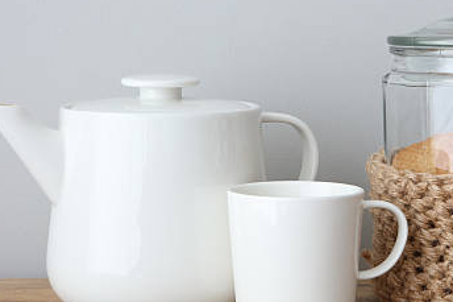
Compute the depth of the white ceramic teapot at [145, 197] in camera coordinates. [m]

0.774 meters or so.

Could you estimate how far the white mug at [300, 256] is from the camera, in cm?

The white mug at [300, 256] sits about 74.8 centimeters away.

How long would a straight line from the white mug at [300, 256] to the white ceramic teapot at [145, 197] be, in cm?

I get 10.6 centimeters.

